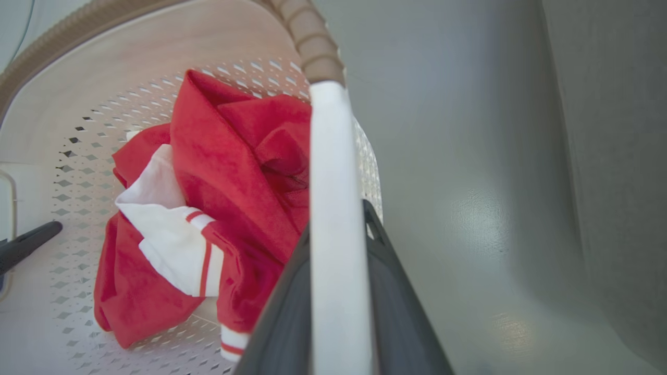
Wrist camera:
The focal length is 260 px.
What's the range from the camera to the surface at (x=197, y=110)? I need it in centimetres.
15.0

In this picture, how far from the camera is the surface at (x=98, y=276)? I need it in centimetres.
20.8

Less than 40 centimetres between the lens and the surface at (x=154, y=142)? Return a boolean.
True

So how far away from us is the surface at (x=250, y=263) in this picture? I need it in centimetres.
12.5

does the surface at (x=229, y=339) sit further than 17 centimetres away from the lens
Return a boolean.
False

